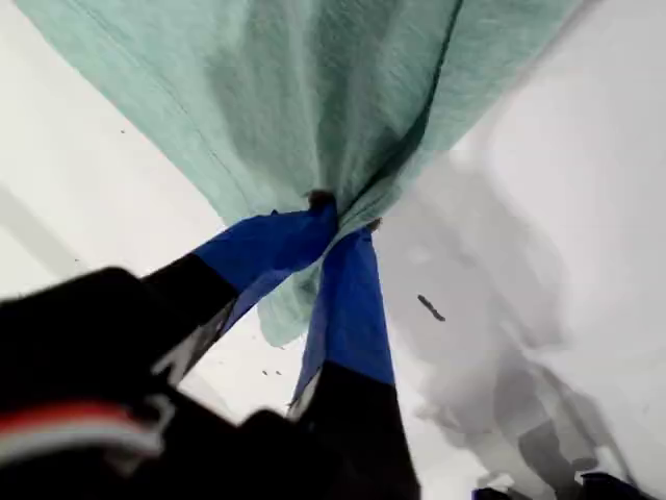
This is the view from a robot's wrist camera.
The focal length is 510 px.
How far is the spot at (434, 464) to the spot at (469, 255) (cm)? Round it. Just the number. 15
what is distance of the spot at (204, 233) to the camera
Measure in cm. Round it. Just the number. 24
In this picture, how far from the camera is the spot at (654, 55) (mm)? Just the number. 143
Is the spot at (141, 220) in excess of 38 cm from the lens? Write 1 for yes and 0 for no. 0
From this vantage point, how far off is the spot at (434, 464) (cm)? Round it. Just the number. 29
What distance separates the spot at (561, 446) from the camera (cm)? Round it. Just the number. 25
